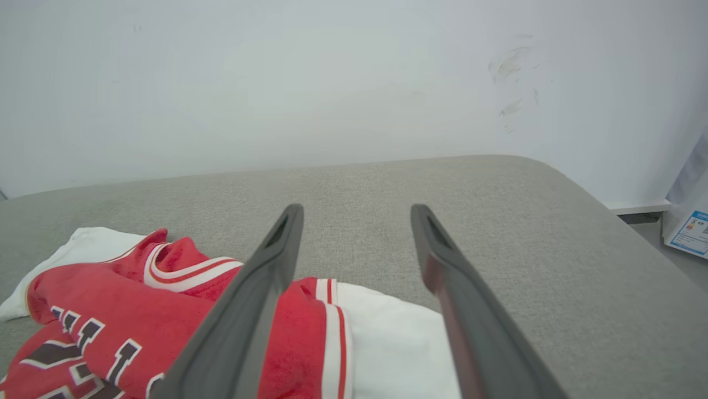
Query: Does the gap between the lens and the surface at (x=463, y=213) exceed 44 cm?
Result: nope
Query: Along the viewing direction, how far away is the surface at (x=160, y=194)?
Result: Close to 42.4 cm.
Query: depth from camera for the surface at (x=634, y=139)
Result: 62.0 cm.
